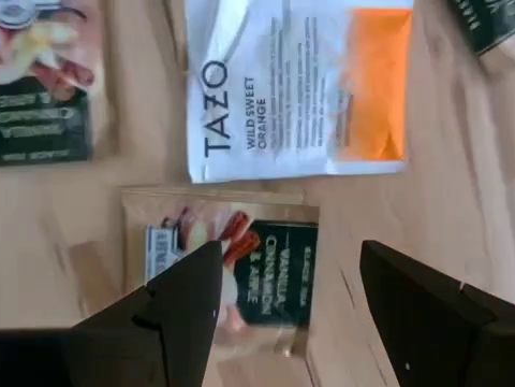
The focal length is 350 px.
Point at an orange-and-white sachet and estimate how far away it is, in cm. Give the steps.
Position in the image: (296, 91)
Edges: (188, 91), (405, 91)
Apparent span = 405 - 188 = 217 px
Real span: about 8.0 cm
Depth = focal length * real span / apparent span = 350 * 8.0 / 217 = 12.9 cm
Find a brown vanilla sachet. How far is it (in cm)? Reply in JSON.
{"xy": [237, 274], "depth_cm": 13.5}
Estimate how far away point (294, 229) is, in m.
0.134
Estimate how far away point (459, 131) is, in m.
0.135
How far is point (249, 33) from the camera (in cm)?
12.3
